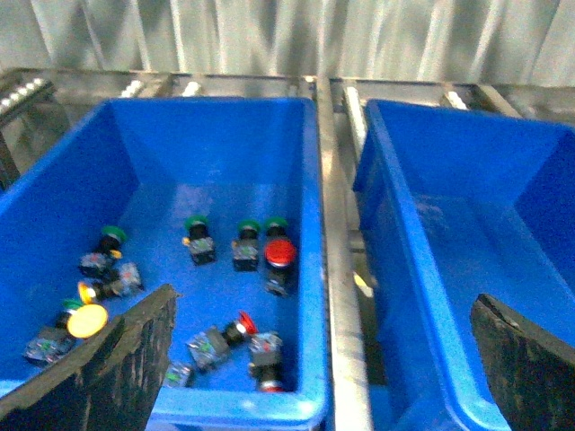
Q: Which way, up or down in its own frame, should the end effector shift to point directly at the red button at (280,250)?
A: In the tool frame, the vertical direction toward the red button at (280,250) is down.
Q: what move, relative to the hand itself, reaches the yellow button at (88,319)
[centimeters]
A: About 23.9 centimeters to the left, 23.6 centimeters down and 22.3 centimeters forward.
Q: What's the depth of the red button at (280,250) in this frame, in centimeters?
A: Somewhere near 50.2 centimeters.
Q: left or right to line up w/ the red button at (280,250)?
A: I'm going with left.
